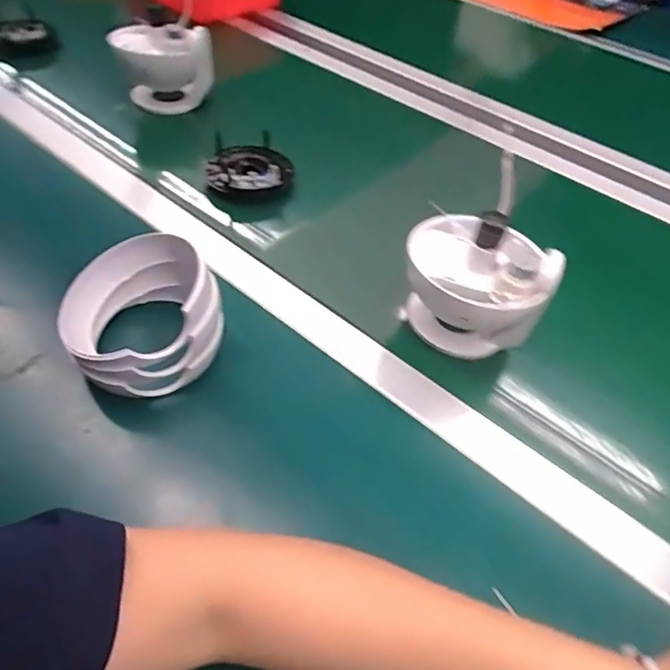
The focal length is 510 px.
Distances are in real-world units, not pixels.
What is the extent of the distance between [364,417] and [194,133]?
21.36 inches

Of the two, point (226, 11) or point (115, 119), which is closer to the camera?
point (115, 119)

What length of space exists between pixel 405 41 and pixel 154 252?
3.903ft

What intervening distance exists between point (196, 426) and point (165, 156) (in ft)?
1.845

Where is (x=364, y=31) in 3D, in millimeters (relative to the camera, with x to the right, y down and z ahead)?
(69, -717, 1203)

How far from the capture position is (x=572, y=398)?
2.767ft

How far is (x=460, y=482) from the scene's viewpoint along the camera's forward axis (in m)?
0.390

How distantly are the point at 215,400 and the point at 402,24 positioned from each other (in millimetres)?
1211

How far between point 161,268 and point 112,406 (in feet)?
0.398

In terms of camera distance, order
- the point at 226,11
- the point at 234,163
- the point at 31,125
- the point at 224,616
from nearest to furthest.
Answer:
1. the point at 224,616
2. the point at 234,163
3. the point at 31,125
4. the point at 226,11

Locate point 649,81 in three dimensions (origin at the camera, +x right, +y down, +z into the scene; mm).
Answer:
(560, -452, 908)

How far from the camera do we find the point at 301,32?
919 millimetres

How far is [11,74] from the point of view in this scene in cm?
80.1

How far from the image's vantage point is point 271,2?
1.086 meters

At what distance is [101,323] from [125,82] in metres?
0.498

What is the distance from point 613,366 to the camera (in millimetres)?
799

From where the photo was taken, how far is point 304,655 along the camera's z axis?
238 millimetres

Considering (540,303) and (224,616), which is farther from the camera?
(540,303)

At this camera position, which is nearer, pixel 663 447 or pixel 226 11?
pixel 663 447

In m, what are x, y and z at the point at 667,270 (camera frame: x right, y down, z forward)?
(0.470, -0.091, 0.719)

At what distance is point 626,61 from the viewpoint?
36.94 inches

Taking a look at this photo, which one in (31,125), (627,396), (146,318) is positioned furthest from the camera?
(627,396)

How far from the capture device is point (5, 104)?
706 millimetres
